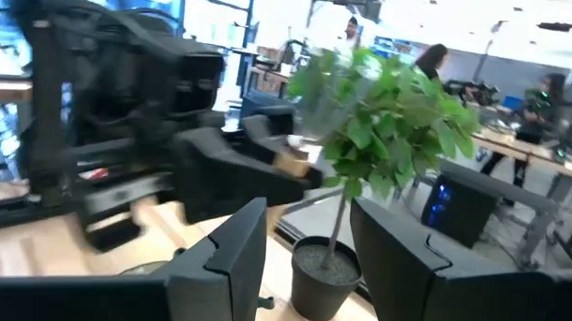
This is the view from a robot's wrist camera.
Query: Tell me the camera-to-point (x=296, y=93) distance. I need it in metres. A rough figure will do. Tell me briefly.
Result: Point (x=296, y=93) is at a depth of 0.4 metres.
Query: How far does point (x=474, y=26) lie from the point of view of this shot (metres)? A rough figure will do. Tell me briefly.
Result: Measured from the camera, point (x=474, y=26) is 4.1 metres away.
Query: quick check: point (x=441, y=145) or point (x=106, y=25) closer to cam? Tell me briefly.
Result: Of the two, point (x=441, y=145) and point (x=106, y=25), the one nearest the camera is point (x=106, y=25).
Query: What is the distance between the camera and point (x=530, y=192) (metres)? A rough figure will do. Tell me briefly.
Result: In this image, the depth of point (x=530, y=192) is roughly 2.5 metres.
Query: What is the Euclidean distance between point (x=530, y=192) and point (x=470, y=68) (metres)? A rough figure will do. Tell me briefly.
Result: The vector from point (x=530, y=192) to point (x=470, y=68) has a length of 2.4 metres.
